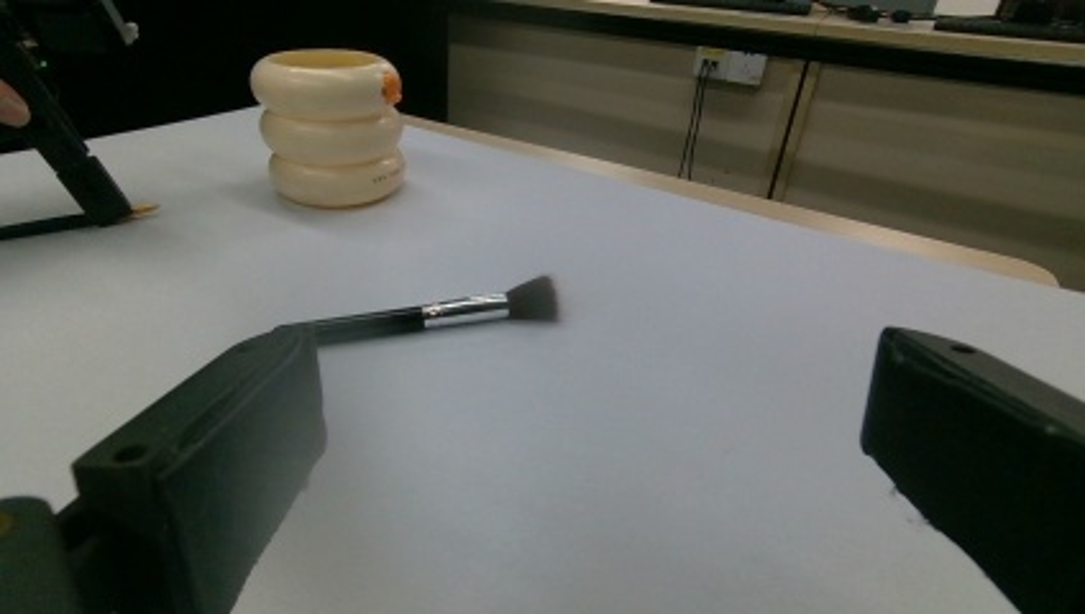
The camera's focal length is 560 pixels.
Not the length, the width: how wide is the cream ribbed holder (mm)? Tell me briefly.
Answer:
98 mm
Give me the range from the camera to the shiny metal ferrule. Measure in mm. Tell me briefly.
Answer:
About 298 mm.
Could you estimate how far the cream ribbed holder is from the camera (mm)? Tell me briefly.
Answer:
About 367 mm from the camera.
